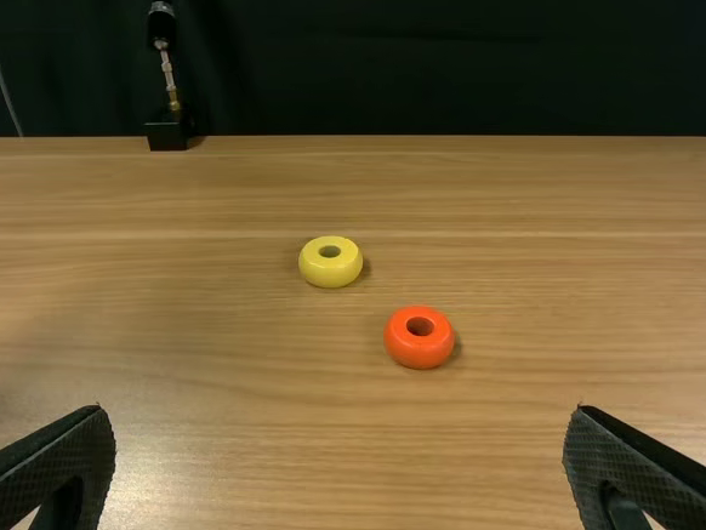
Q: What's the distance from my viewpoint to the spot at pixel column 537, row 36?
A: It's about 630 mm away.
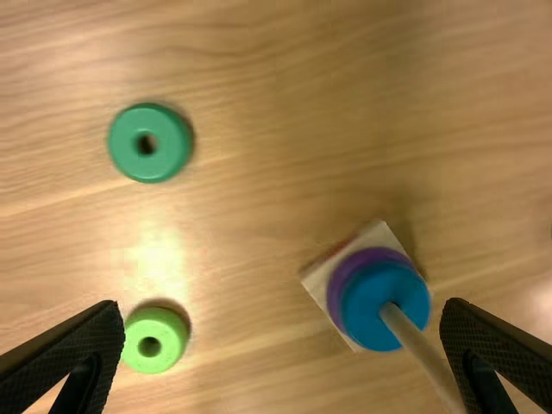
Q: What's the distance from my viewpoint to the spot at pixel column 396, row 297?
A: It's about 237 mm away.
